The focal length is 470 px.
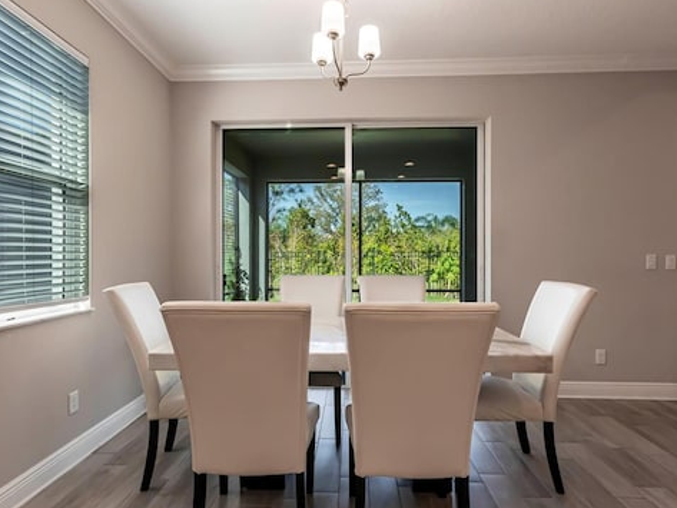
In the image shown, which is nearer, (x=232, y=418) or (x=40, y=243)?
(x=232, y=418)

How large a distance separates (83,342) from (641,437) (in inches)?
132

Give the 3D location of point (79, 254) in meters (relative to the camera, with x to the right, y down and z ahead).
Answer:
(-1.44, 0.00, 2.57)

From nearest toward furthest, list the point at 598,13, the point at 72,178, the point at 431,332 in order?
1. the point at 431,332
2. the point at 72,178
3. the point at 598,13

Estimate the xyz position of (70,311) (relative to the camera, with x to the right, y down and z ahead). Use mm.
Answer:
(-1419, 305, 2442)

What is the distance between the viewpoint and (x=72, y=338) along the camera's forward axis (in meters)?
2.44

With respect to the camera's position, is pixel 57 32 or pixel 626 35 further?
pixel 626 35

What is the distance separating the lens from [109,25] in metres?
2.91

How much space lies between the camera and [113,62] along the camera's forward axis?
2.96 meters

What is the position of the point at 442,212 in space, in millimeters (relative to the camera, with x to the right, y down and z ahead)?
(906, -357, 4083)

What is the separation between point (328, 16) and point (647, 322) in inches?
133

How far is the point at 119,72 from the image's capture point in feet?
9.97

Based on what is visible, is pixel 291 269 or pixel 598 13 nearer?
pixel 598 13

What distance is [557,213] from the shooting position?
377cm

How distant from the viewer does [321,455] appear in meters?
2.59

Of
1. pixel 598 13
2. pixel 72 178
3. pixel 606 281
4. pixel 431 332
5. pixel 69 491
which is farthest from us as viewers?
pixel 606 281

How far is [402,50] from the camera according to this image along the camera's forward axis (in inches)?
140

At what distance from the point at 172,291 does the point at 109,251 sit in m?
1.10

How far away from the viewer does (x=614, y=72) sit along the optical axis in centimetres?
377

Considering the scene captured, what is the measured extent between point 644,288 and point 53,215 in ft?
13.5

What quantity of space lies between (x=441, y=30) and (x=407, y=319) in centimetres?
254

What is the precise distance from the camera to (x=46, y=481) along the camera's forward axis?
2.19 metres

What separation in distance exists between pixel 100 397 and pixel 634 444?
3172mm
